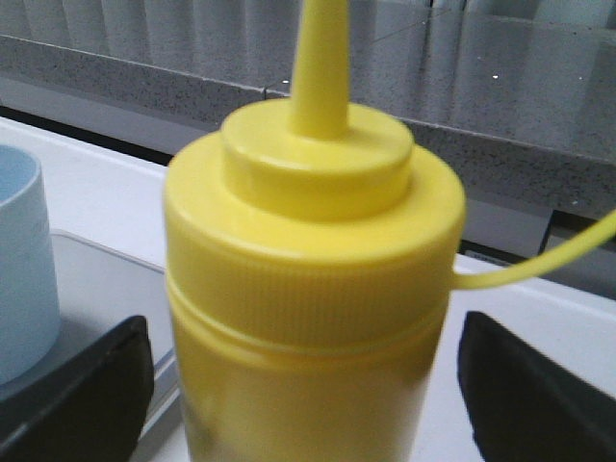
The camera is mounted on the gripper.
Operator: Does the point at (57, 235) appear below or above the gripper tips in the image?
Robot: The point at (57, 235) appears above the gripper tips in the image.
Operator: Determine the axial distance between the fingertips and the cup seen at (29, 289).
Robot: 2.5 inches forward.
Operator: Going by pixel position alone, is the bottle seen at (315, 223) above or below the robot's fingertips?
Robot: The bottle seen at (315, 223) appears above the robot's fingertips in the image.
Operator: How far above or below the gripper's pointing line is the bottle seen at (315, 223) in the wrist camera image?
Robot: 1.7 inches up.
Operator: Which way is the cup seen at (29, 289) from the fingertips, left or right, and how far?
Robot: About 4.3 inches left.
